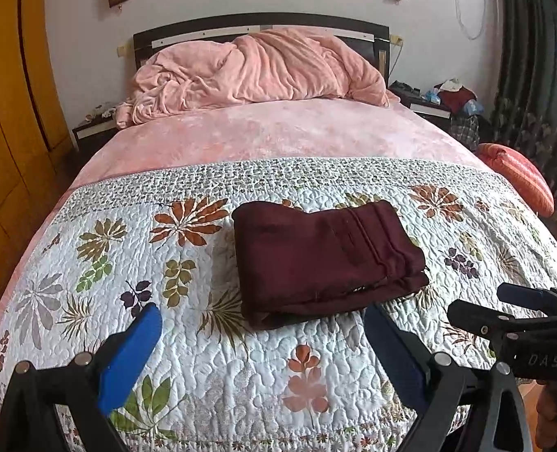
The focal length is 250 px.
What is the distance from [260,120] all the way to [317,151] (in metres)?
0.354

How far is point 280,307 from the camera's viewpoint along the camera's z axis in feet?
0.979

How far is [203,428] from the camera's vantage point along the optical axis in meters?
0.220

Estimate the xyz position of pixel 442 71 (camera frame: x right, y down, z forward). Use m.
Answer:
(1.577, -1.489, 1.675)

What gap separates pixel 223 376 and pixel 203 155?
63.0 centimetres

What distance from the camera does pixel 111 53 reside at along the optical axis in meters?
1.305

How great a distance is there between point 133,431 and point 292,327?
272 mm

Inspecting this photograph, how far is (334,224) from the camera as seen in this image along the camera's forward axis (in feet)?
1.337

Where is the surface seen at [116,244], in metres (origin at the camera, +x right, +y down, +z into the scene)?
(-0.335, 0.035, 0.443)

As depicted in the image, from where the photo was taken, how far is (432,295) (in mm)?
364

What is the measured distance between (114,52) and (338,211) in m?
2.125

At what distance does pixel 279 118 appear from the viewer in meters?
0.991

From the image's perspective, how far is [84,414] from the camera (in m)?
0.037

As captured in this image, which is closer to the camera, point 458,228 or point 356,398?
point 356,398

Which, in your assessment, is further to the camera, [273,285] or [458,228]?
[458,228]

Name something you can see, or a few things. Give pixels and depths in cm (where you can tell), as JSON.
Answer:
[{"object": "floral quilt", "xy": [220, 379], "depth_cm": 27.5}, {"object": "headboard", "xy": [261, 21]}, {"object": "folded maroon pants", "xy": [323, 260], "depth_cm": 34.6}, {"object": "pink blanket", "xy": [261, 68], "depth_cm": 114.8}]

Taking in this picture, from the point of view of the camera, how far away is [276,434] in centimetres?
22.0

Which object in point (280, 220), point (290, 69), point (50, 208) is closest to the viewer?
point (280, 220)
